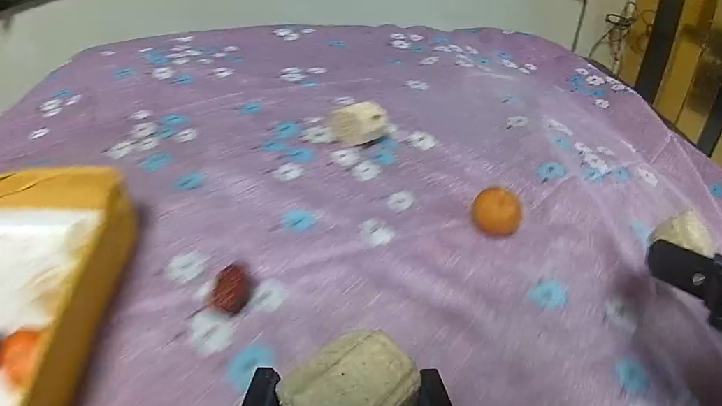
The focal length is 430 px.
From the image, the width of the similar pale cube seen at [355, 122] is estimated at 45 millimetres.
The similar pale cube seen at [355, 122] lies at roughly 303 millimetres from the camera.
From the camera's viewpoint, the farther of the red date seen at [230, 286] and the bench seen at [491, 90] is the bench.
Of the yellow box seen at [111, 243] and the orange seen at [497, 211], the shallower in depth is the yellow box.
